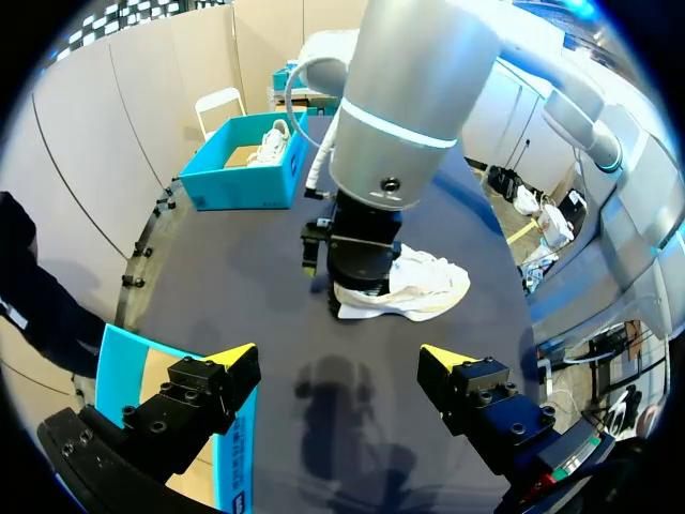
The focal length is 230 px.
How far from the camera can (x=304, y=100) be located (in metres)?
1.605

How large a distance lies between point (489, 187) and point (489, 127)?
66.9 centimetres

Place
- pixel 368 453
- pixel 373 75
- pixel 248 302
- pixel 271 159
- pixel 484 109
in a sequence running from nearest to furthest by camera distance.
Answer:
pixel 373 75, pixel 368 453, pixel 248 302, pixel 271 159, pixel 484 109

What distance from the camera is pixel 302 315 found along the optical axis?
42.9cm

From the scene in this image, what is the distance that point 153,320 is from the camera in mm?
392

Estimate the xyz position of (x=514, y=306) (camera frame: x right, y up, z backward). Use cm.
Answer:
(44.2, -11.2, -44.1)

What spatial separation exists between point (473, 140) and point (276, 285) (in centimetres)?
247.8

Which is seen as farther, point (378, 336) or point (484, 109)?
point (484, 109)

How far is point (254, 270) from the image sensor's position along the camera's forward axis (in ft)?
1.566

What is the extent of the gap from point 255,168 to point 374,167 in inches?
15.73

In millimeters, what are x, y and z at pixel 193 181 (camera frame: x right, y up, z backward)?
(-384, 212, -475)

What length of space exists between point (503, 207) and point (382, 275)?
7.681ft

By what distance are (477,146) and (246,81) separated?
2.706 metres

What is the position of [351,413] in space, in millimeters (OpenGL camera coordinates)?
(20, -264, -332)

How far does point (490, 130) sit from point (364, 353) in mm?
2523

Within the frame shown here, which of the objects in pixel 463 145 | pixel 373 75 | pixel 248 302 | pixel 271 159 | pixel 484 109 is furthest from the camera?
pixel 463 145

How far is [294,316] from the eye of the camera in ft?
1.401

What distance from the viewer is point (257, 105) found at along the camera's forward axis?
2.112 meters

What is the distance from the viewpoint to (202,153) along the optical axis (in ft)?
1.777

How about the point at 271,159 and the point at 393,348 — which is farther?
the point at 271,159

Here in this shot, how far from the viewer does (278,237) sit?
52.8 centimetres

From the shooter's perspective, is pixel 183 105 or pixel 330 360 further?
pixel 183 105

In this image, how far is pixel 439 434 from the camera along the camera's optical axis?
0.303m
